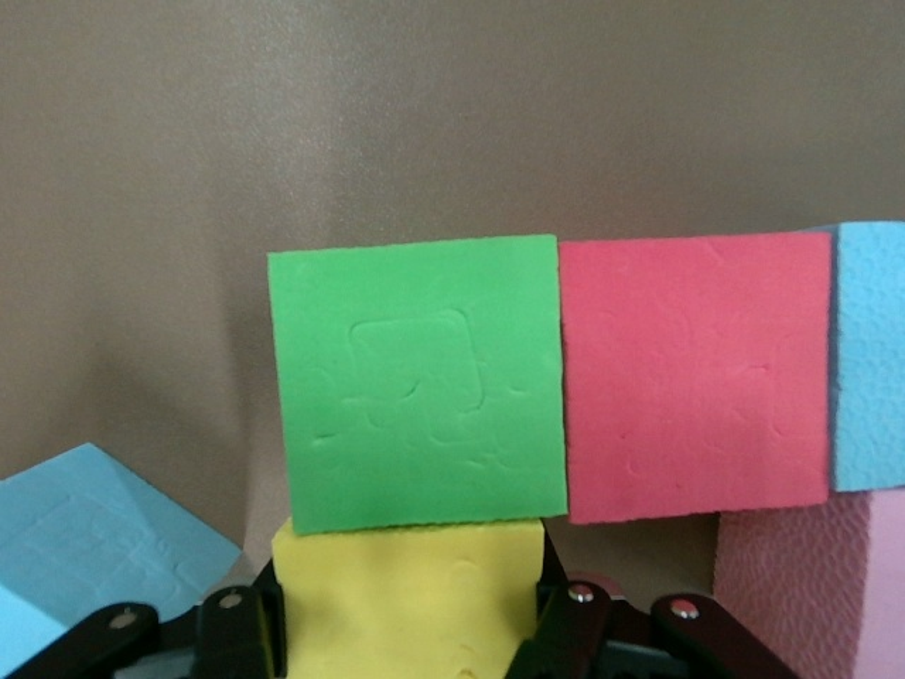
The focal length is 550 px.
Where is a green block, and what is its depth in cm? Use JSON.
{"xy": [419, 352], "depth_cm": 11.5}
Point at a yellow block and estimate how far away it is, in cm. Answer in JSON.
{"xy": [426, 601], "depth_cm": 11.9}
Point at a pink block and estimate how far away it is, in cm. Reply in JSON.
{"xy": [696, 335], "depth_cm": 11.7}
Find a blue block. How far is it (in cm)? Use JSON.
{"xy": [868, 314], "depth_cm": 12.0}
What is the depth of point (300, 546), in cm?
11.8
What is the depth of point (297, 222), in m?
0.170
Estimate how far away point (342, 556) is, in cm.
11.8
